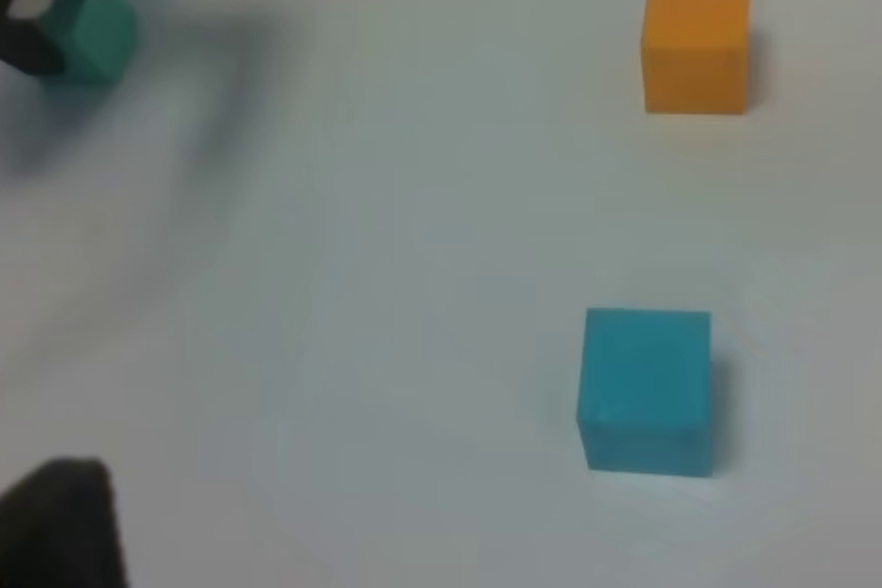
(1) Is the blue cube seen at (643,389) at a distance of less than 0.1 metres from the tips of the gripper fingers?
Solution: No
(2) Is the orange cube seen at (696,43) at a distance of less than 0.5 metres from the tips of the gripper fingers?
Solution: Yes
